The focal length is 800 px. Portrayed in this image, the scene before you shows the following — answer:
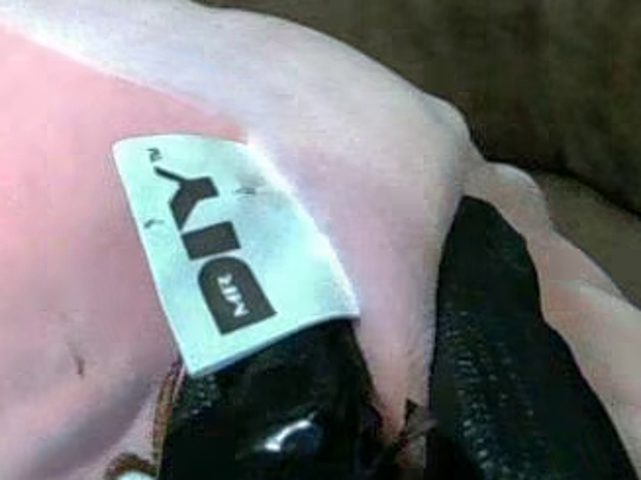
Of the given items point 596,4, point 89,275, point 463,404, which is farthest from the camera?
point 596,4

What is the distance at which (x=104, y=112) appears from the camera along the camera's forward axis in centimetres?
11.2

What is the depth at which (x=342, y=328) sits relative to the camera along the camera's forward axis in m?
0.07

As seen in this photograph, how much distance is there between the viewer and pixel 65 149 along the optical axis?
11.5cm

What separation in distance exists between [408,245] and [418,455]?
0.72 inches

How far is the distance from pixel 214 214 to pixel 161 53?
52 mm

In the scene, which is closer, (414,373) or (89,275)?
(414,373)

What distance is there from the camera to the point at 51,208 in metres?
0.11

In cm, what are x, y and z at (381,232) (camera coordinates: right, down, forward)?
(0.6, -0.1, 7.5)

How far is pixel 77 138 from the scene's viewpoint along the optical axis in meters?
0.11

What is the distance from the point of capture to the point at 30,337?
4.66 inches

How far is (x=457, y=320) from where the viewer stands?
69 millimetres

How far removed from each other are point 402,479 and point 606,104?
555mm

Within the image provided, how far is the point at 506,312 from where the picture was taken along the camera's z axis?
0.230 ft

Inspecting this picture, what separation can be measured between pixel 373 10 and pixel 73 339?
1.709 ft

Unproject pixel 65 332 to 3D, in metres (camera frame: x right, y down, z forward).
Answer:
(-0.036, 0.013, 0.112)

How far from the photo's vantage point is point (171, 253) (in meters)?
0.07

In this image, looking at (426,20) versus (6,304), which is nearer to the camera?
(6,304)

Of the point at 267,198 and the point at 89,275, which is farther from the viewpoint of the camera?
the point at 89,275

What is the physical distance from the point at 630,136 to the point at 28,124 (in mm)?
529

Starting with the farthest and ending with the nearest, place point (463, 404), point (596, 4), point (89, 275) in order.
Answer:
point (596, 4)
point (89, 275)
point (463, 404)

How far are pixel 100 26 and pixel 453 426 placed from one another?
3.86 inches

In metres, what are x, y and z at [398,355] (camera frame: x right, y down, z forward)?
(0.007, 0.010, 0.070)
